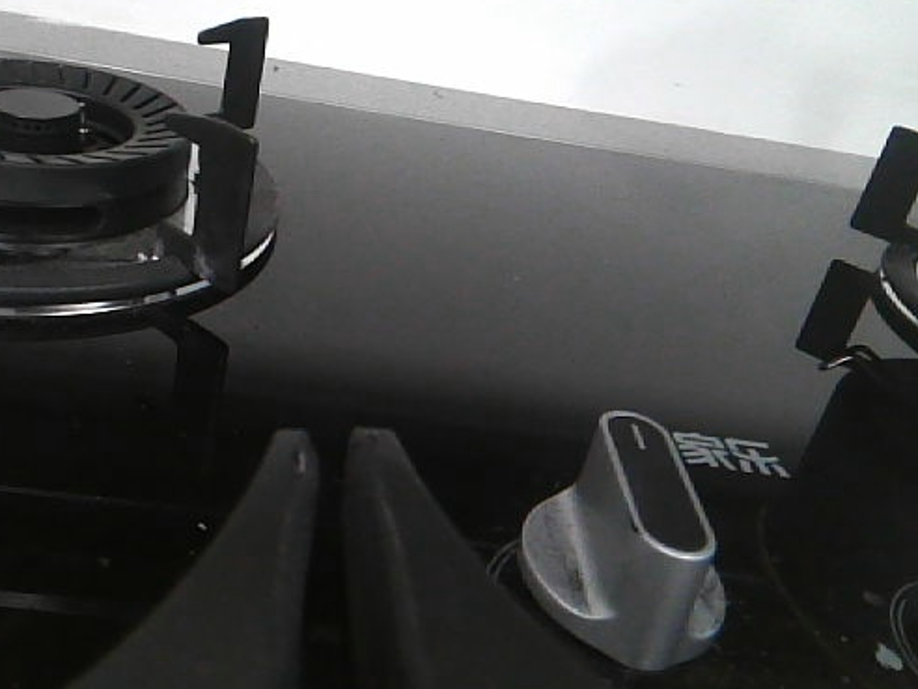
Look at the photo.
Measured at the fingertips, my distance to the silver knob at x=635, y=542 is 8.0 cm.
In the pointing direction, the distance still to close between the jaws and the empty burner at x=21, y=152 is 20.0 cm.
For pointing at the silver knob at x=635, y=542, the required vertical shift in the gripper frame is down.
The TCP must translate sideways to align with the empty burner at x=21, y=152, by 10.1 cm left.
